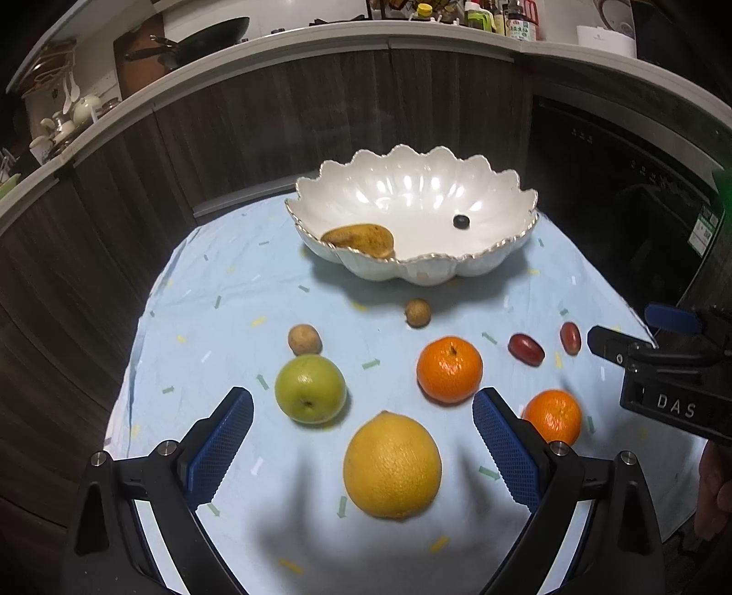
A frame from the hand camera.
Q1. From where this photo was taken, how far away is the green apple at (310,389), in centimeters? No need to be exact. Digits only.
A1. 17

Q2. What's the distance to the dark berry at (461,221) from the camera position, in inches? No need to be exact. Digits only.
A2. 12

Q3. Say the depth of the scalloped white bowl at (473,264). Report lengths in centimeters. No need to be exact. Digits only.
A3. 21

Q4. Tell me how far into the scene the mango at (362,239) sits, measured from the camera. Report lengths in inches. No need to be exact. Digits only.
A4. 10

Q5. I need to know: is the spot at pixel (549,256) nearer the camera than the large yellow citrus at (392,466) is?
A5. no

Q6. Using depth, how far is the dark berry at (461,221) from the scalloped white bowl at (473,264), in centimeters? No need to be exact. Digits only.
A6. 13

